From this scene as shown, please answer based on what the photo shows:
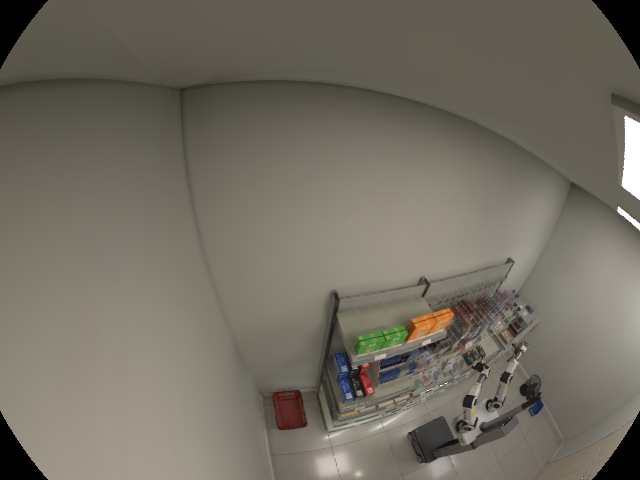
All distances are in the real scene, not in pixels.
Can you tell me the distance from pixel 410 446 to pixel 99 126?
9.987ft

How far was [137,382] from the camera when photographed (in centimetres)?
26.6

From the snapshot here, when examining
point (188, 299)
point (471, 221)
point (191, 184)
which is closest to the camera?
point (188, 299)

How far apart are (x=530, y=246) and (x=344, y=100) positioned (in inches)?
100.41

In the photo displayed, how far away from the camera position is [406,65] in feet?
0.94

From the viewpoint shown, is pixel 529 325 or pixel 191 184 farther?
pixel 529 325

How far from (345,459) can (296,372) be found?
1.16m

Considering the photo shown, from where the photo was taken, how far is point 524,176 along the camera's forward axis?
1.06m

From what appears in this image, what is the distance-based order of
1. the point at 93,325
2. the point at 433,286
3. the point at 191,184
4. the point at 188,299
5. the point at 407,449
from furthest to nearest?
the point at 407,449 → the point at 433,286 → the point at 191,184 → the point at 188,299 → the point at 93,325

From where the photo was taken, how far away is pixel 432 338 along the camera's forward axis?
3.357 feet

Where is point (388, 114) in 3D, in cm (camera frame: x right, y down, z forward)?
(26.6, -48.7, 72.5)

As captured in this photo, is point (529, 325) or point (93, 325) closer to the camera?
point (93, 325)

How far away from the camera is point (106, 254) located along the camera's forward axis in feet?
0.86

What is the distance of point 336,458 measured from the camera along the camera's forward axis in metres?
1.40

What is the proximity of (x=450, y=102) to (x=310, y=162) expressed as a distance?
54.8 centimetres

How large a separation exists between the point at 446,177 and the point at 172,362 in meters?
1.32

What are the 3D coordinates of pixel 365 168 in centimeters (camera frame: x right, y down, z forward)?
(18.3, -28.8, 83.5)

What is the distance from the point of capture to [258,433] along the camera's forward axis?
50.62 inches

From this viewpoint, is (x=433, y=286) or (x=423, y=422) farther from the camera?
(x=423, y=422)

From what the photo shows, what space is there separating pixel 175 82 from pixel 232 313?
1124mm

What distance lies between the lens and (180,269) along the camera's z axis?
2.036 ft

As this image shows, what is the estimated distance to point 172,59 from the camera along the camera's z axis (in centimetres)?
22.1

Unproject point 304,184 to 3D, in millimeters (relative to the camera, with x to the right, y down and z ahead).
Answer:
(-60, -213, 821)
